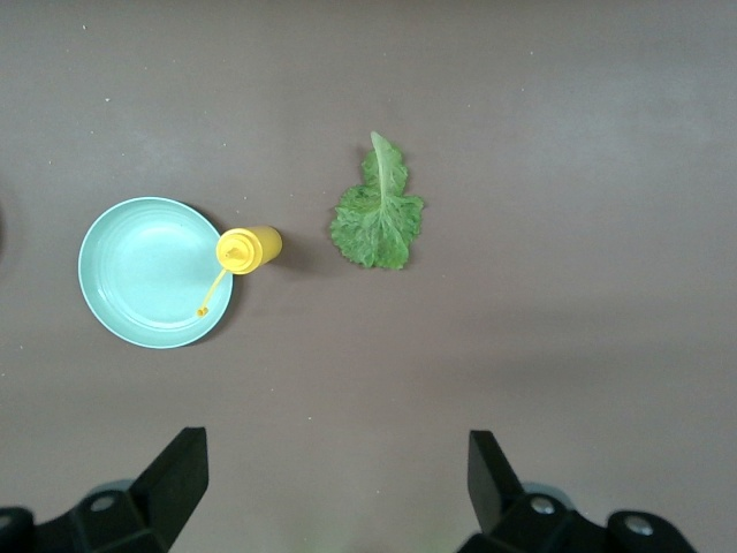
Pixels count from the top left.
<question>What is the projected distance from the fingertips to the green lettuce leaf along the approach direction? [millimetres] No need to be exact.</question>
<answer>Approximately 430 millimetres</answer>
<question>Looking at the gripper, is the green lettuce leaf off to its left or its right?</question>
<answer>Right</answer>
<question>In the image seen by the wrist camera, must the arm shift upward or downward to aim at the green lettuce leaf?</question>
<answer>Up</answer>
